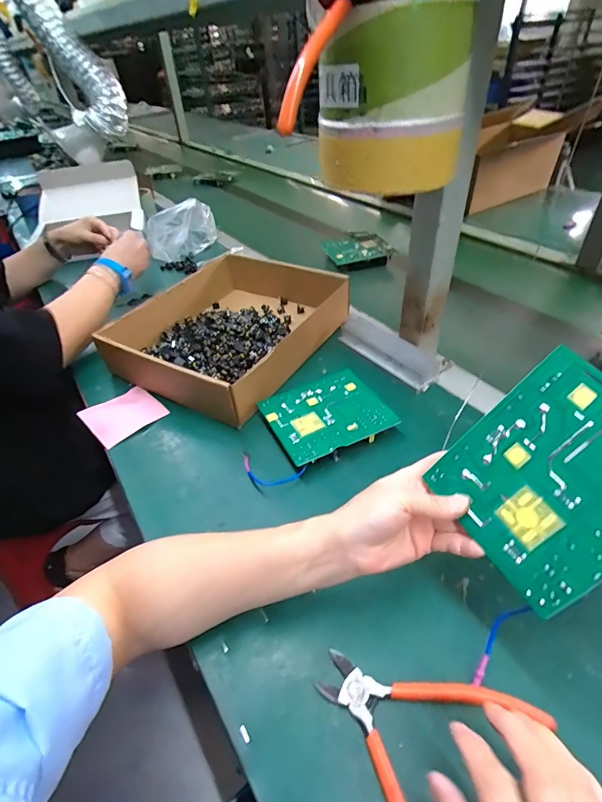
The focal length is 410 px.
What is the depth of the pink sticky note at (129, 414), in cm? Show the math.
Edges: (91, 432), (152, 396)
True size ~ 9.2 cm
Apparent size = sqrt((152 - 91)**2 + (432 - 396)**2) = 71 px
Distance = focal length * true size / apparent size = 410 * 9.2 / 71 = 53.1 cm
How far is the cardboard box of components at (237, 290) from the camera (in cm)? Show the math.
Edges: (94, 342), (347, 277)
True size ~ 39.4 cm
Apparent size = sqrt((347 - 94)**2 + (342 - 277)**2) = 261 px
Distance = focal length * true size / apparent size = 410 * 39.4 / 261 = 61.9 cm
